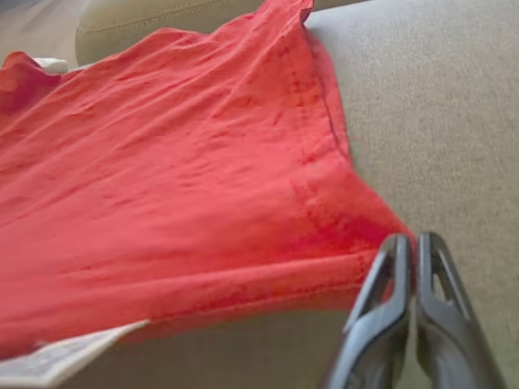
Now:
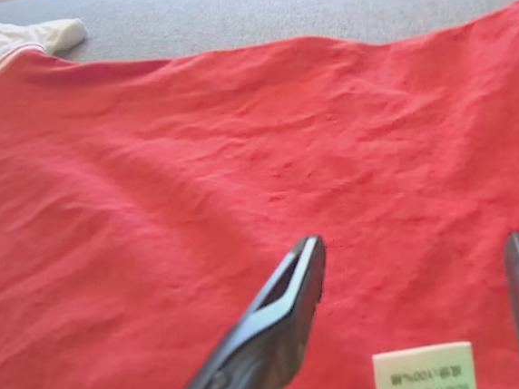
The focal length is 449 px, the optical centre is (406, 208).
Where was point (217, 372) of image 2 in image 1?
on the gripper
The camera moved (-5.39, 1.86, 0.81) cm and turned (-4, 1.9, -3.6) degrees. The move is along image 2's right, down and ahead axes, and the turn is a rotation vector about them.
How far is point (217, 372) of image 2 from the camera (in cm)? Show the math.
Same point in image 1: it moves with the camera, so can't triangulate
Estimated depth ≈ 7.0 cm
